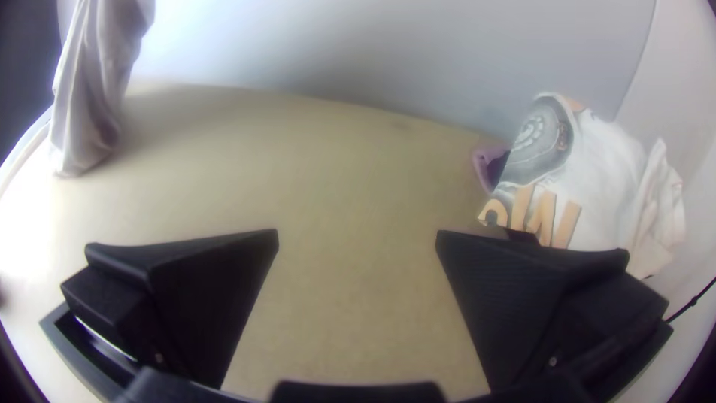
> The surface at column 461, row 382 closer than the surface at column 310, row 70?
yes
> what depth is the surface at column 360, row 24 at
[centimeters] Number only.
41.3
> distance from camera to the surface at column 429, row 32? [centimeters] Number only.
40.4
> Distance of the surface at column 346, row 16 from camera < 60 cm?
yes
> distance from camera to the surface at column 328, row 24? [centimeters] Number only.
41.9
